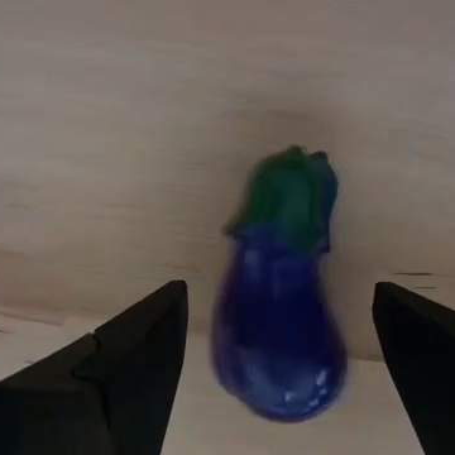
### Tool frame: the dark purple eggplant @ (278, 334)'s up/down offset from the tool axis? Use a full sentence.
The gripper's vertical error to the dark purple eggplant, expressed in its own frame, is 0.3 centimetres down.

